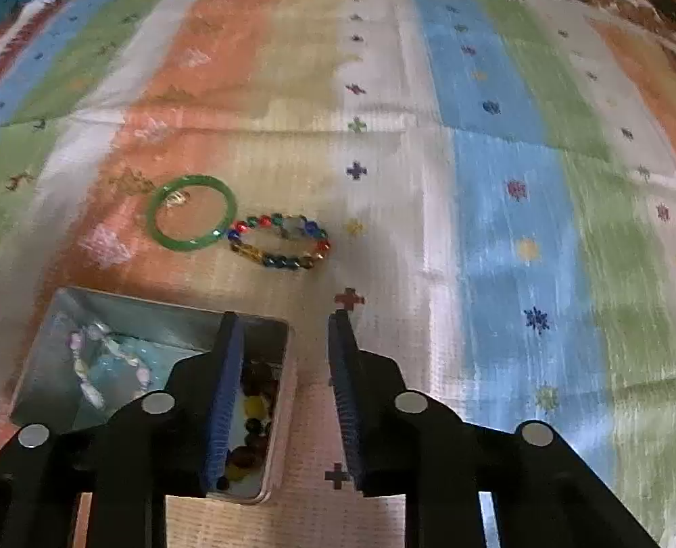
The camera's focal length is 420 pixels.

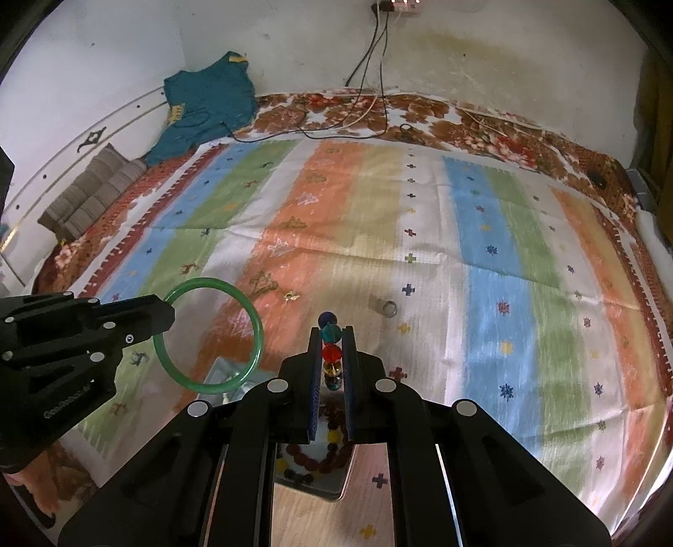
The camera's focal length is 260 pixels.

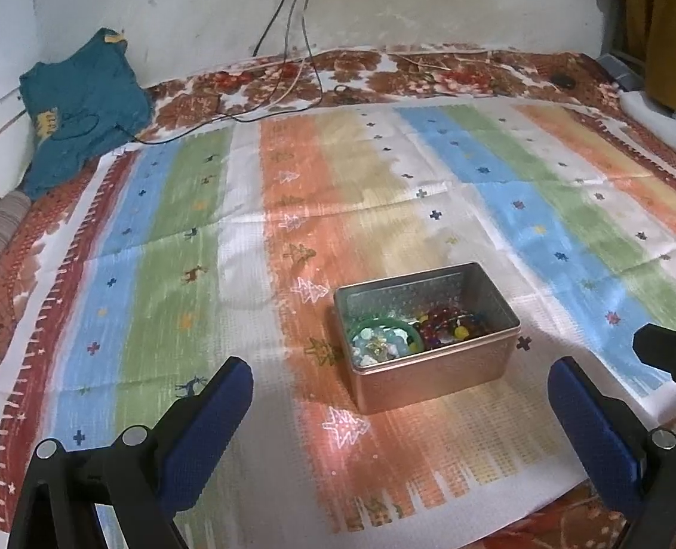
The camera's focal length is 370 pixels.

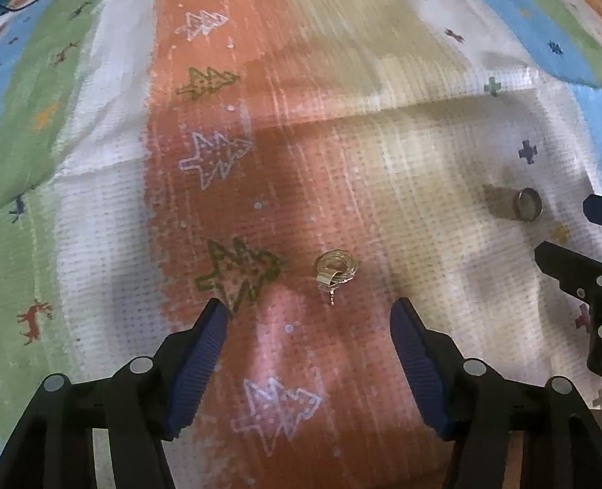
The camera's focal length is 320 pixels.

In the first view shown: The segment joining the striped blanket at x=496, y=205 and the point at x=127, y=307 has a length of 28 cm.
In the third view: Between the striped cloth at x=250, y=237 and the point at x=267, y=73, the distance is 74 cm.
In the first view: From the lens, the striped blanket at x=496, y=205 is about 32 cm away.
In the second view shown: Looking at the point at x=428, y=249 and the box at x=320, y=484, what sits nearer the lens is the box at x=320, y=484.
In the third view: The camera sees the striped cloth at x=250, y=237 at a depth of 48 cm.
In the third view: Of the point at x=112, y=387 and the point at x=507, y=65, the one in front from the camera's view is the point at x=112, y=387.
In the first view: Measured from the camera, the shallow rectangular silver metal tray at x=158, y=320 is 22 cm away.
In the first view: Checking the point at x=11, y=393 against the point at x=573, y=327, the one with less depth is the point at x=11, y=393.
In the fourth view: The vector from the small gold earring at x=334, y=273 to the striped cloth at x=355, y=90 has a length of 11 cm.
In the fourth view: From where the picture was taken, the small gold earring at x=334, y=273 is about 15 cm away.
